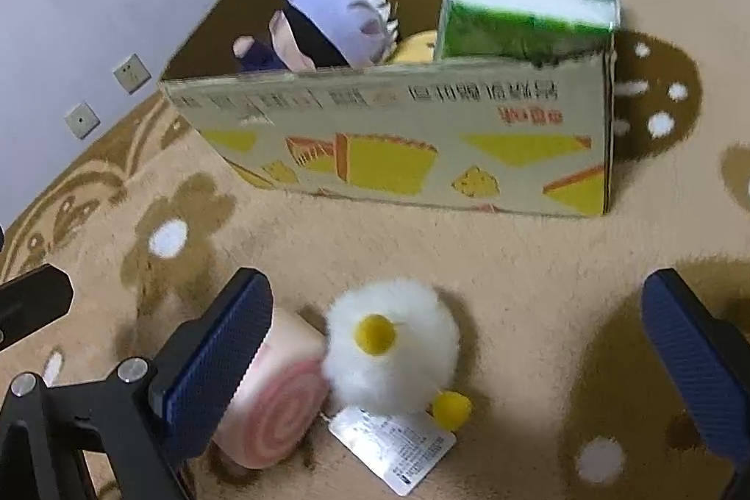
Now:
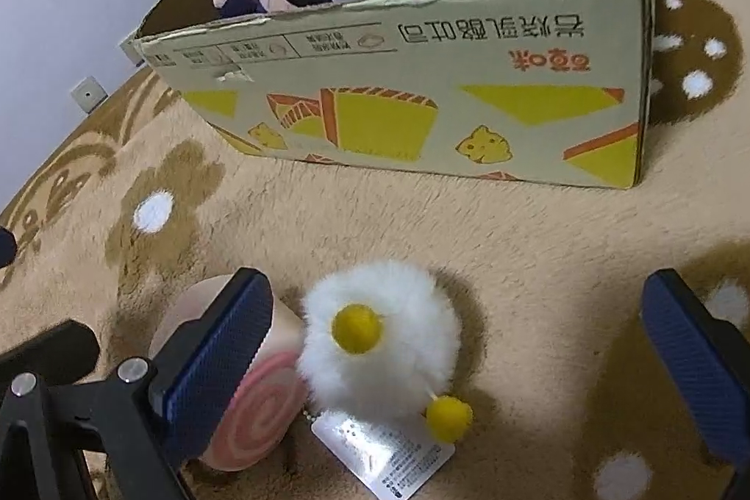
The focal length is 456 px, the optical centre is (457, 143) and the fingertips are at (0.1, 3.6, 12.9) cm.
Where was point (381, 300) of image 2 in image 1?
[394, 311]
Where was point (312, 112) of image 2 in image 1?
[326, 152]
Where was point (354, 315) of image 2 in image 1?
[373, 323]
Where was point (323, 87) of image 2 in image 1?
[339, 132]
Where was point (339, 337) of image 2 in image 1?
[360, 341]
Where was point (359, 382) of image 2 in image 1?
[378, 380]
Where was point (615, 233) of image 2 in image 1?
[588, 254]
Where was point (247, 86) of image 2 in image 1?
[268, 129]
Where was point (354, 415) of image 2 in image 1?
[369, 412]
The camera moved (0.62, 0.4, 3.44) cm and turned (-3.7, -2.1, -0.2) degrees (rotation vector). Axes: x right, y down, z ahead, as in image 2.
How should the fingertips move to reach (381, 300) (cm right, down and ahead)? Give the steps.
In image 1: (394, 311)
Lens distortion: small
With the camera's turn undone = (394, 311) rotated by (3.7, 2.1, 0.2) degrees = (412, 277)
Parallax in x = 412 - 381 = 31 px
Pixels from centre = 412 - 457 = -45 px
Depth = (focal length * move right - pixels from centre * move ahead) / parallax = (456 * 0.62 - (-45) * 3.44) / 31 = (282.72 - (-154.8)) / 31 = 437.52 / 31 = 14.1 cm
Right of the camera ≈ -2.5 cm
Down from the camera ≈ 5.1 cm
From the fingertips = (right, down, depth) - fingertips = (-2.5, 5.1, 14.1) - (0.1, 3.6, 12.9) = (-2.6, 1.5, 1.2) cm
Between the fingers? maybe
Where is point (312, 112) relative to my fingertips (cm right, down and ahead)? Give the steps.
In image 1: (326, 152)
Lens distortion: small
With the camera's turn undone = (326, 152) rotated by (3.7, 2.1, 0.2) degrees = (344, 122)
Parallax in x = 344 - 312 = 32 px
Pixels from centre = 344 - 457 = -113 px
Depth = (focal length * move right - pixels from centre * move ahead) / parallax = (456 * 0.62 - (-113) * 3.44) / 32 = (282.72 - (-388.72)) / 32 = 671.44 / 32 = 21.0 cm
Right of the camera ≈ -7.0 cm
Down from the camera ≈ -1.5 cm
From the fingertips = (right, down, depth) - fingertips = (-7.0, -1.5, 21.0) - (0.1, 3.6, 12.9) = (-7.1, -5.1, 8.1) cm
Between the fingers? no
